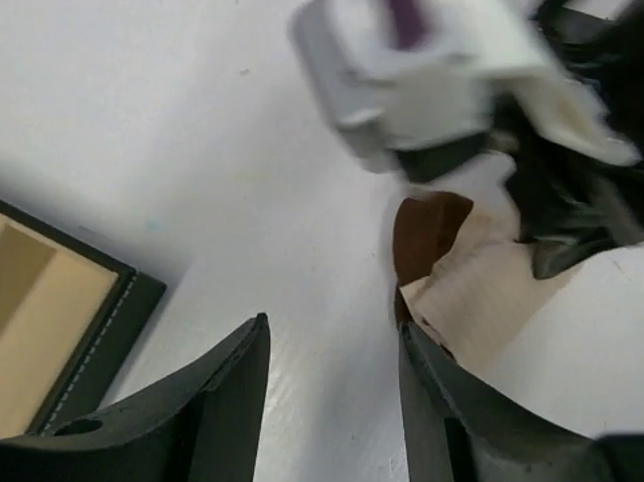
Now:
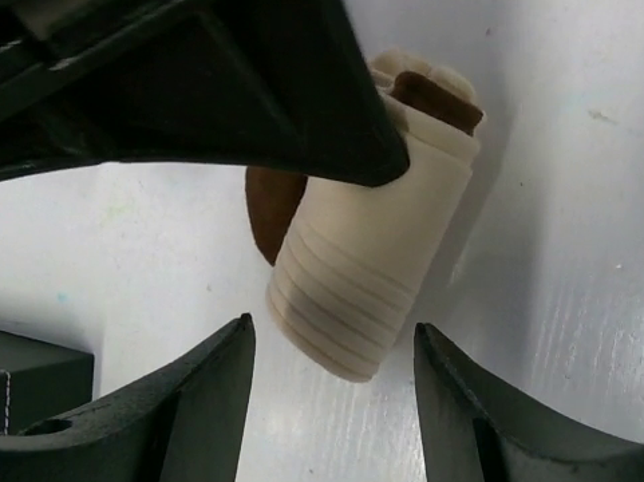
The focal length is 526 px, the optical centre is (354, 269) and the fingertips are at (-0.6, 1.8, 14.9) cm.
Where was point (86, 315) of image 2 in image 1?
[172, 249]
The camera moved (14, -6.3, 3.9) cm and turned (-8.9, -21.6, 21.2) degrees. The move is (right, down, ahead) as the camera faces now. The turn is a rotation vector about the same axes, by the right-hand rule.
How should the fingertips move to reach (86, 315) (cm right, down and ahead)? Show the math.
In image 1: (172, 249)
Lens distortion: small
With the camera's turn undone = (172, 249) rotated by (8.9, 21.6, -21.2) degrees = (362, 199)
Parallax in x = 362 - 86 = 276 px
Pixels from centre = 362 - 354 = 8 px
Depth = (focal length * move right - pixels from centre * move ahead) / parallax = (526 * 14 - 8 * 3.9) / 276 = (7364 - 31.2) / 276 = 7332.8 / 276 = 26.6 cm
Right of the camera = (x - centre x) * depth / focal length = (86 - 354) * 26.6 / 526 = -13.6 cm
Down from the camera = (y - centre y) * depth / focal length = (315 - 269) * 26.6 / 526 = 2.3 cm
Offset = (right, down, depth) - fingertips = (-13.6, 2.3, 26.6) - (-0.6, 1.8, 14.9) = (-13.0, 0.5, 11.7) cm
If I closed now, would that point be between the fingertips? no
